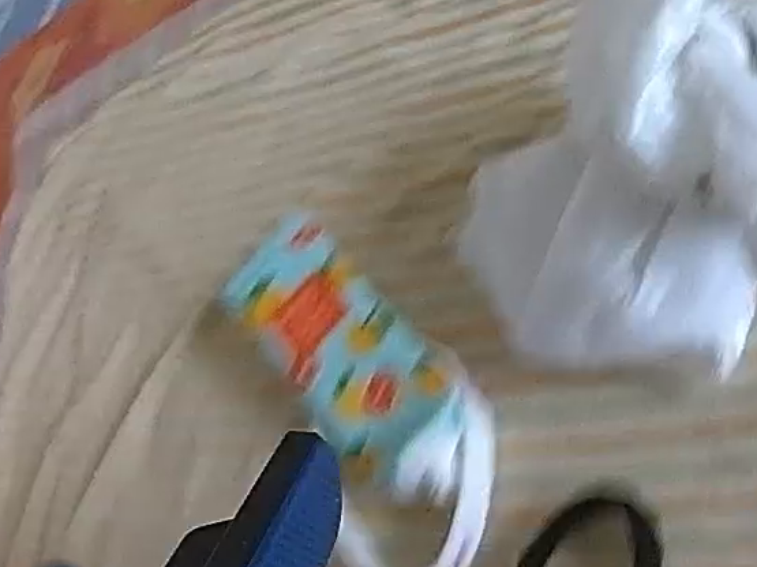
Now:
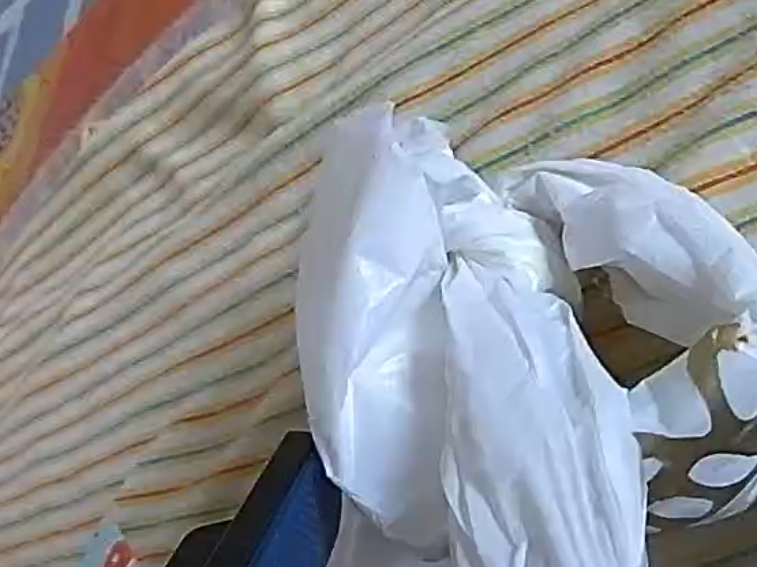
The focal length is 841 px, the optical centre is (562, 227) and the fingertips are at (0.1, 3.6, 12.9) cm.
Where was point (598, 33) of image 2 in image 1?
out of view
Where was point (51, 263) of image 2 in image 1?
[257, 36]
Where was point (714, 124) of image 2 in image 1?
out of view
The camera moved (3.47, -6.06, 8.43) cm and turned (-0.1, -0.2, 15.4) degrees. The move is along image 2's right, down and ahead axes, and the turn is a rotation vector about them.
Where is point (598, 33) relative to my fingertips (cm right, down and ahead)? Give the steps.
Same point in image 1: out of view, so can't triangulate
Estimated depth ≈ 16.6 cm
Right of the camera = (x - centre x) × depth / focal length = (598 - 562) × 16.6 / 841 = 0.7 cm
Down from the camera = (y - centre y) × depth / focal length = (33 - 227) × 16.6 / 841 = -3.8 cm
Offset = (right, down, depth) - fingertips = (0.7, -3.8, 16.6) - (0.1, 3.6, 12.9) = (0.6, -7.4, 3.7) cm
Would the fingertips close on that exact spot? no
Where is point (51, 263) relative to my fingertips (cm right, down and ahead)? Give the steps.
Same point in image 1: (257, 36)
Lens distortion: too large to triangulate
Estimated depth ≈ 26.9 cm
Right of the camera ≈ -18.9 cm
Down from the camera ≈ 1.3 cm
Offset = (right, down, depth) - fingertips = (-18.9, 1.3, 26.9) - (0.1, 3.6, 12.9) = (-19.0, -2.3, 14.0) cm
Would the fingertips close on that exact spot? no
